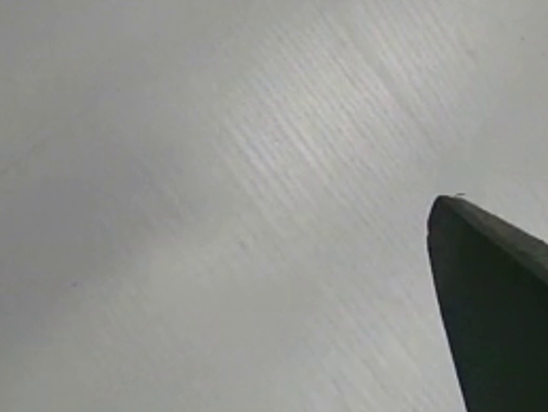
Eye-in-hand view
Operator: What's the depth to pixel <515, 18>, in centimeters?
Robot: Roughly 37 centimeters from the viewpoint.
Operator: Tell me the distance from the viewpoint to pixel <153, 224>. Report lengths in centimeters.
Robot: Looks like 36 centimeters.
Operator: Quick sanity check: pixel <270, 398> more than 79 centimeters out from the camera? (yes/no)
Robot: No.
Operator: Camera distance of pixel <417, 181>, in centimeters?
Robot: Maybe 37 centimeters.
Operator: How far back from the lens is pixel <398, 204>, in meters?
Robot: Estimated at 0.37 meters.
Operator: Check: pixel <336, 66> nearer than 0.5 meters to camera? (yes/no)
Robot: Yes.
